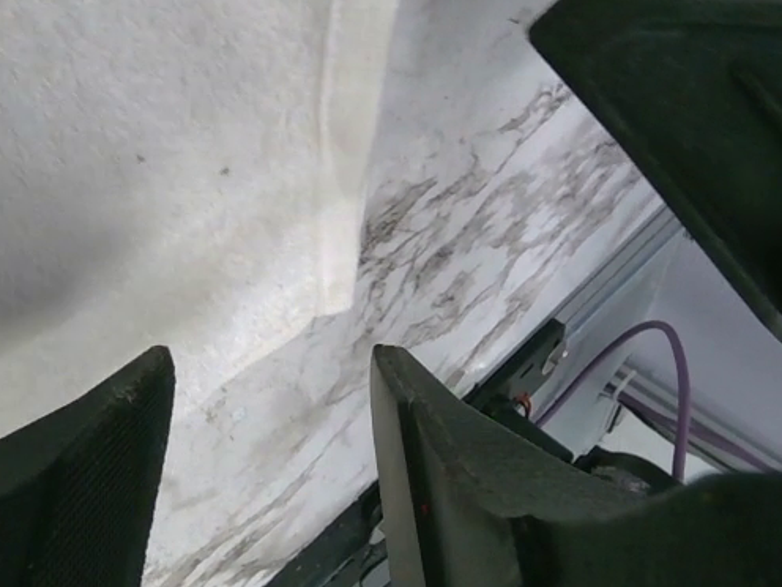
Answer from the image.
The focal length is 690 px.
From the fingertips, how far forward (along the gripper axis) is the white towel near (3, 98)?
(1) 33 millimeters (2) 19 millimeters
1
Tell me which way, left or right, the TCP should go for the white towel.
(1) right (2) left
2
